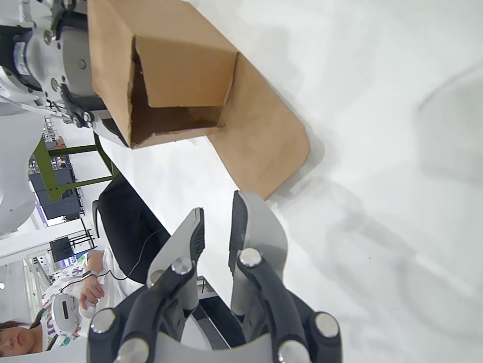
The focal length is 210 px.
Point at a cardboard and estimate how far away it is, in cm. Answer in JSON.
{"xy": [168, 78], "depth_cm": 13.1}
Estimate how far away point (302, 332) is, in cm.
6.3
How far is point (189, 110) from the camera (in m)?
0.203
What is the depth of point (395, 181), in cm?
10.4
